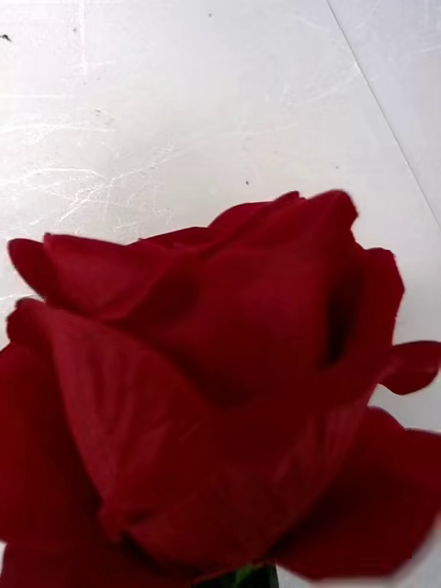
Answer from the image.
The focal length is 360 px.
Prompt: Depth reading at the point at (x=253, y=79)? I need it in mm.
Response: Maybe 100 millimeters.

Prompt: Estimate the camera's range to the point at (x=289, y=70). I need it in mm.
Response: About 101 millimeters.

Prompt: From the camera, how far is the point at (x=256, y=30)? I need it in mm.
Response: Approximately 100 millimeters.

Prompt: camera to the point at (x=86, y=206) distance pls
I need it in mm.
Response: Roughly 99 millimeters from the viewpoint.

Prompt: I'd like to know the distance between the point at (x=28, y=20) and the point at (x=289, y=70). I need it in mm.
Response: The distance is about 72 millimeters.

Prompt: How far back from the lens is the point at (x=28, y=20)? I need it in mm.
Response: Approximately 96 millimeters.

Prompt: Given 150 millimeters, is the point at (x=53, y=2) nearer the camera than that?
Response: Yes.

